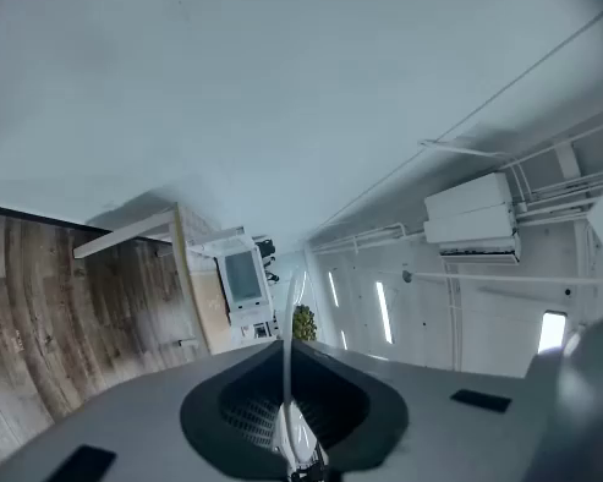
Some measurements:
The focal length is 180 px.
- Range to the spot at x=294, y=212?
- 1.908 m
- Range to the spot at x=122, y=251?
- 0.995 m
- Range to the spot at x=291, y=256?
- 6.741 m
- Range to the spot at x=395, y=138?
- 0.833 m
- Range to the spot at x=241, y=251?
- 0.993 m
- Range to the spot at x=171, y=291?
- 1.532 m
